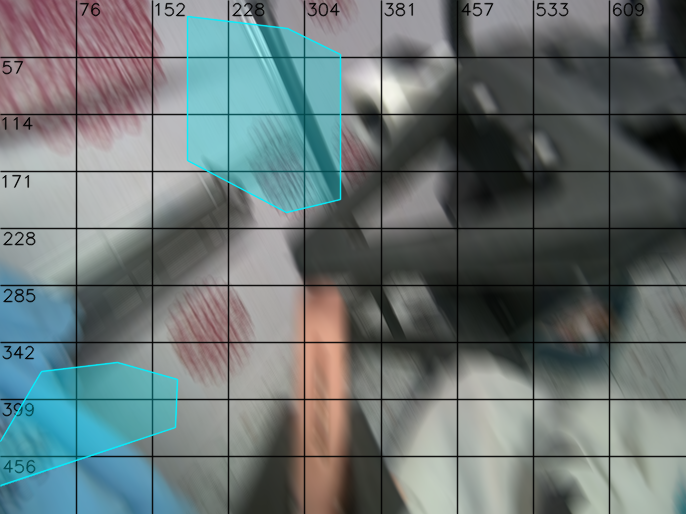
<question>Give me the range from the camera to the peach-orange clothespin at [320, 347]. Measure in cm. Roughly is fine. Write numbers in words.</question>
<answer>eight centimetres</answer>
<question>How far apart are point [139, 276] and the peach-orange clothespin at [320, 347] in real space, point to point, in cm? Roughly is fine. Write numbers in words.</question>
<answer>forty-three centimetres</answer>
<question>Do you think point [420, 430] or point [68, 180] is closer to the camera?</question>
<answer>point [420, 430]</answer>
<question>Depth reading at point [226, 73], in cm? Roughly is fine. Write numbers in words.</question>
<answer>sixty-three centimetres</answer>
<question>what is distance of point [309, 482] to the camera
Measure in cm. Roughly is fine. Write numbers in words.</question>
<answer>six centimetres</answer>
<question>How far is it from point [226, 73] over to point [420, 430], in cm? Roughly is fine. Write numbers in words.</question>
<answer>seventy-three centimetres</answer>
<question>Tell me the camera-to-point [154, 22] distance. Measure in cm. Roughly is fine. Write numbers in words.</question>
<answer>fifty-two centimetres</answer>
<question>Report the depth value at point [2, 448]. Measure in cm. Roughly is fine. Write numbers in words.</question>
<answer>nineteen centimetres</answer>
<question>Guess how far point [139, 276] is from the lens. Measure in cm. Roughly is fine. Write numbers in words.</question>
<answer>forty centimetres</answer>
